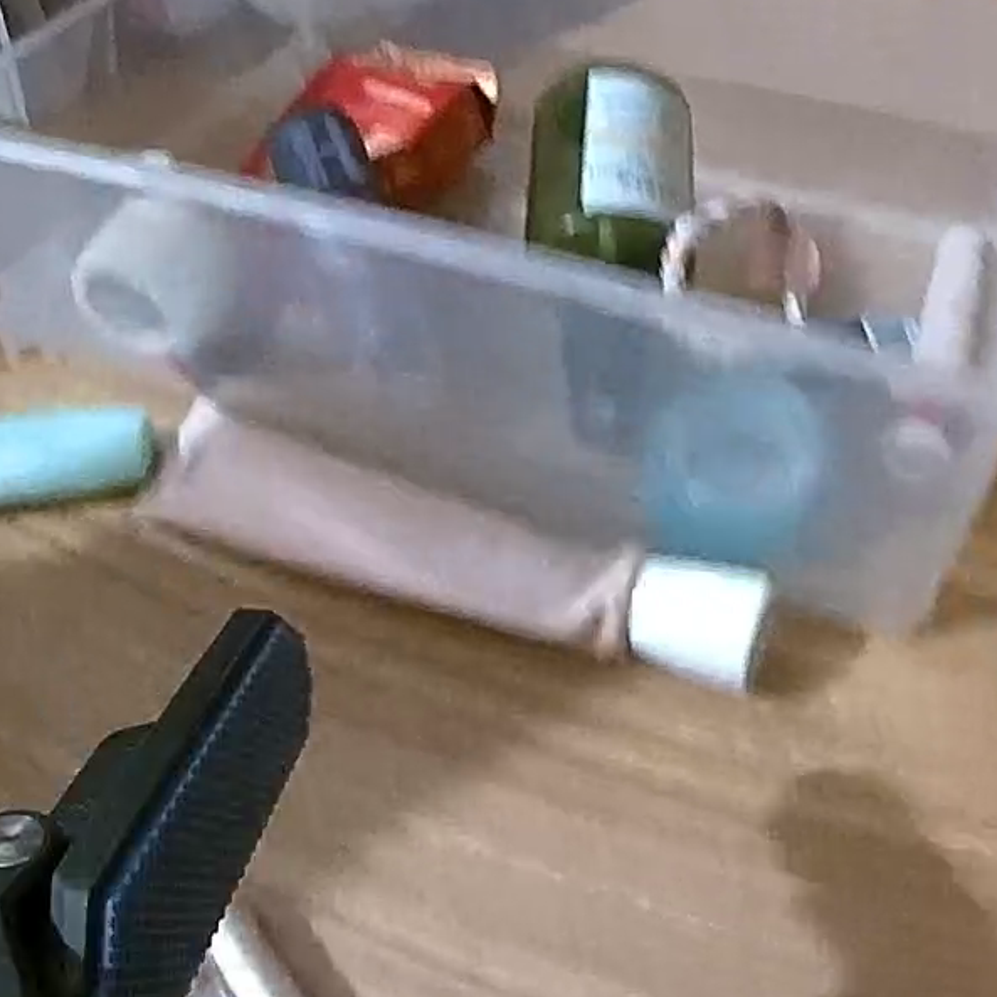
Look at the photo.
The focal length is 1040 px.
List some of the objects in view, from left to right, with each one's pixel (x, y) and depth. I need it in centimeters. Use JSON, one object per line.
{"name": "pink tube", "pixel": [253, 490], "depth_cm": 21.5}
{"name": "red snack package", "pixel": [421, 118], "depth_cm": 28.9}
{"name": "dark green bottle", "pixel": [611, 175], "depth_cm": 23.5}

